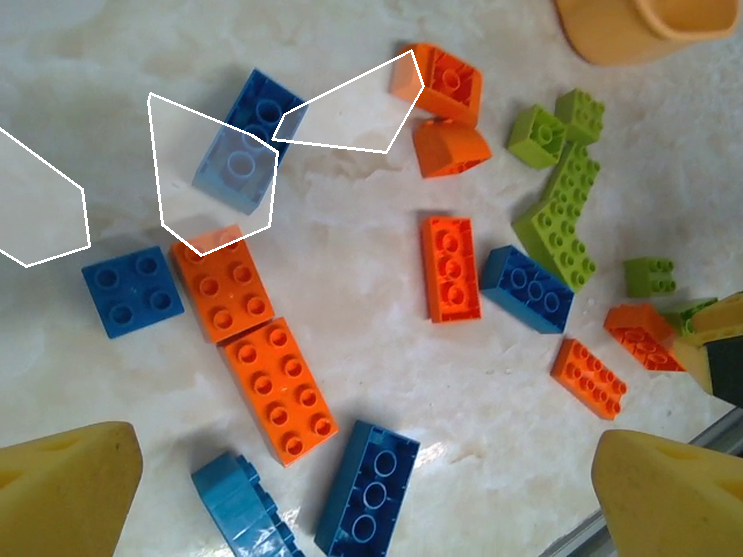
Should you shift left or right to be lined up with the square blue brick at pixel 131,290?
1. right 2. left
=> 2. left
